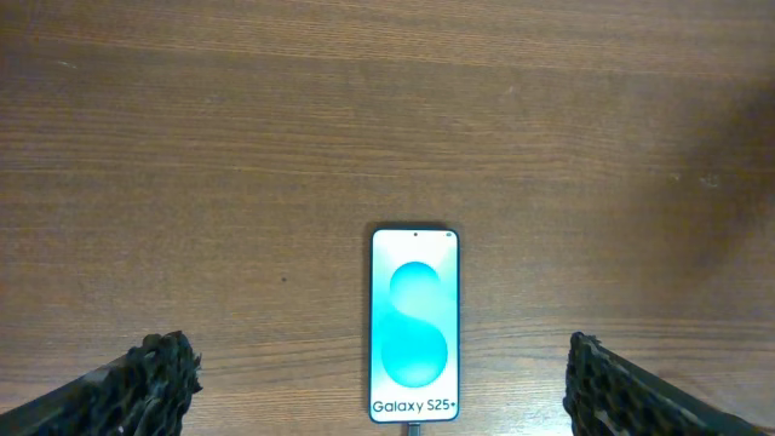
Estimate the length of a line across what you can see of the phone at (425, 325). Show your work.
Physical span ≈ 7.4 cm
Opposite edges: (371, 325), (459, 325)
Span in the image = 459 − 371 = 88 px
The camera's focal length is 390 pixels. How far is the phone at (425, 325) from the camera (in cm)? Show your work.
Depth = focal length × physical span / span in the image = 390 × 7.4 / 88 = 32.8 cm
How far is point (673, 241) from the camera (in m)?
0.373
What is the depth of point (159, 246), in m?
0.315
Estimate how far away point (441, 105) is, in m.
0.356
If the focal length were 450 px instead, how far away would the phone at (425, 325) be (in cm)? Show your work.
Depth = focal length × physical span / span in the image = 450 × 7.4 / 88 = 37.8 cm
